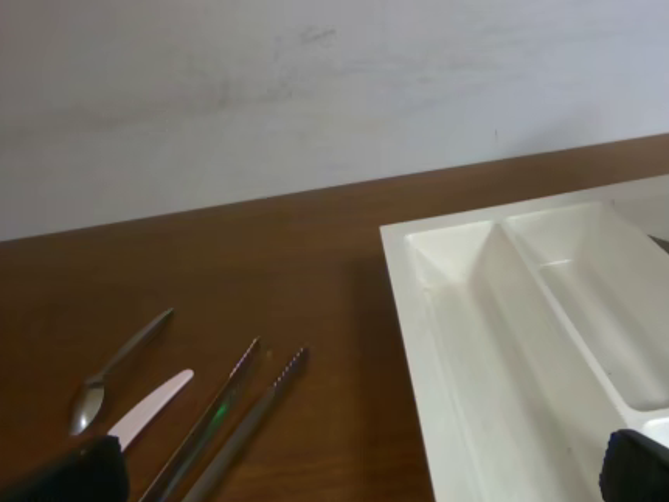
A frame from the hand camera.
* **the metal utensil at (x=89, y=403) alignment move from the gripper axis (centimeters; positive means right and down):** [-19.9, 16.2]
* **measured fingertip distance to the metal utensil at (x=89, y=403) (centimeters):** 33.1
